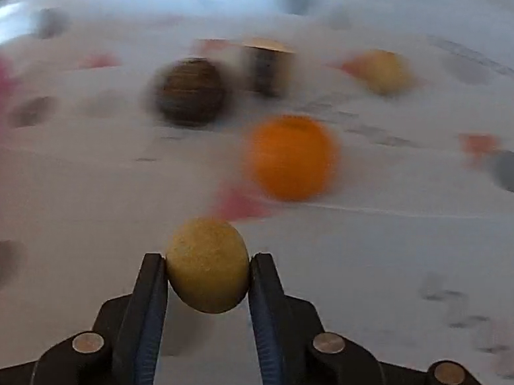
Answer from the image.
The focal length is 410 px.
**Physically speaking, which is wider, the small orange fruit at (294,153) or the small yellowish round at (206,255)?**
the small orange fruit

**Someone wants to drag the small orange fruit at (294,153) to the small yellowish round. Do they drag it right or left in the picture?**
left

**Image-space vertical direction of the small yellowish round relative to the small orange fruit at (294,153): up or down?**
down

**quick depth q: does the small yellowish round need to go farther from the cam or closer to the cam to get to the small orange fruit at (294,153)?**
farther

